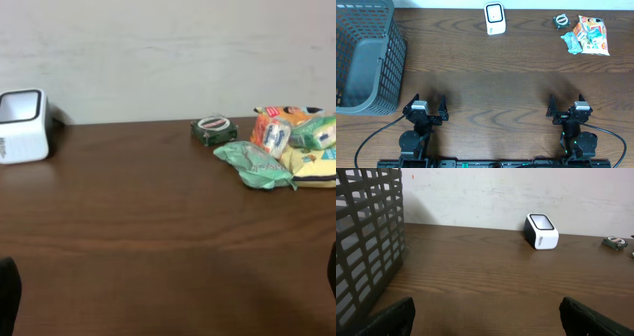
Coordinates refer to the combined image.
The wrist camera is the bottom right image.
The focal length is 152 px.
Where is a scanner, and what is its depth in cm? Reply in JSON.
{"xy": [541, 231], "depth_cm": 48.3}
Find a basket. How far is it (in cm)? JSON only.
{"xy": [364, 242], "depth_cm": 21.2}
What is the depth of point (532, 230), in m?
0.50
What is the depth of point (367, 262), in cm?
22.7
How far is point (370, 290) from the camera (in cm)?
24.6
